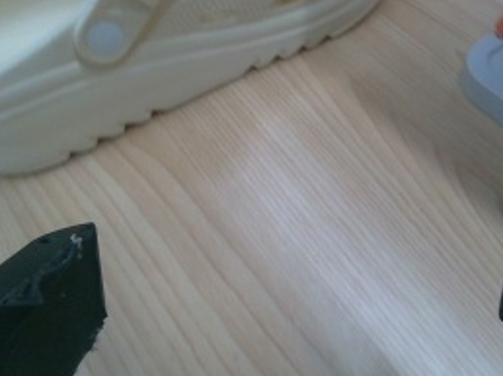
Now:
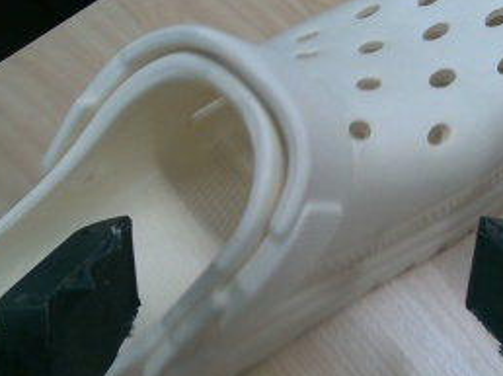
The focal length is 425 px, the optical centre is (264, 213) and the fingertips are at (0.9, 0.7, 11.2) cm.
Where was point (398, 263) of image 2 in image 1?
[271, 45]
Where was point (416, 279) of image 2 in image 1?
[293, 73]
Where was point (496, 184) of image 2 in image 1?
out of view
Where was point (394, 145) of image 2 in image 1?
out of view
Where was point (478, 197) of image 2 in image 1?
out of view
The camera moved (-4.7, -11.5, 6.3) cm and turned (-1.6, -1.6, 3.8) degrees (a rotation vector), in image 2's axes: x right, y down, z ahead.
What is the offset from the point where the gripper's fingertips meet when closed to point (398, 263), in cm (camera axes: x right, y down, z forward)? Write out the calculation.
In image 1: (271, 45)
Lens distortion: small
With the camera's turn undone = (271, 45) rotated by (1.6, 1.6, -3.8) degrees = (271, 31)
Shift in y = 31 - 263 = -232 px
Pixels from centre = 31 - 213 = -182 px
Depth = (focal length * move down - pixels from centre * move ahead) / shift = (425 * (-11.5) - (-182) * 6.3) / (-232) = (-4887.5 - (-1146.6)) / (-232) = -3740.9 / (-232) = 16.1 cm
Right of the camera = (x - centre x) * depth / focal length = (398 - 264) * 16.1 / 425 = 5.1 cm
Down from the camera = (y - centre y) * depth / focal length = (263 - 213) * 16.1 / 425 = 1.9 cm
Offset = (right, down, depth) - fingertips = (5.1, 1.9, 16.1) - (0.9, 0.7, 11.2) = (4.2, 1.2, 4.9) cm
Between the fingers? no
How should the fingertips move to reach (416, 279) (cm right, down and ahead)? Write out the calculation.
In image 1: (293, 73)
Lens distortion: small
With the camera's turn undone = (293, 73) rotated by (1.6, 1.6, -3.8) degrees = (295, 57)
Shift in y = 57 - 279 = -222 px
Pixels from centre = 57 - 213 = -156 px
Depth = (focal length * move down - pixels from centre * move ahead) / shift = (425 * (-11.5) - (-156) * 6.3) / (-222) = (-4887.5 - (-982.8)) / (-222) = -3904.7 / (-222) = 17.6 cm
Right of the camera = (x - centre x) * depth / focal length = (416 - 264) * 17.6 / 425 = 6.3 cm
Down from the camera = (y - centre y) * depth / focal length = (279 - 213) * 17.6 / 425 = 2.7 cm
Offset = (right, down, depth) - fingertips = (6.3, 2.7, 17.6) - (0.9, 0.7, 11.2) = (5.4, 2.0, 6.4) cm
Between the fingers? no
